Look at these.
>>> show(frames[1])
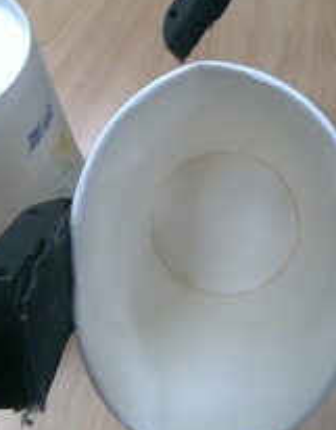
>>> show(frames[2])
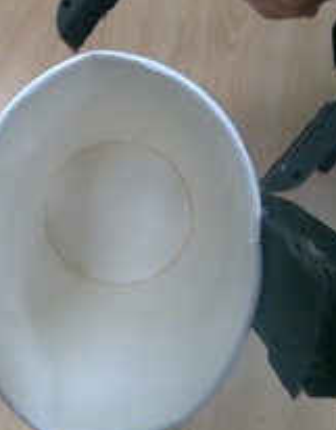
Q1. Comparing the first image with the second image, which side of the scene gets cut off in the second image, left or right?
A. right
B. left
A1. B

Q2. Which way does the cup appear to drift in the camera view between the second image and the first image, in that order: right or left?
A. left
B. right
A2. B

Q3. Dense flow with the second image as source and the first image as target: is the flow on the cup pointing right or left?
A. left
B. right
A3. B

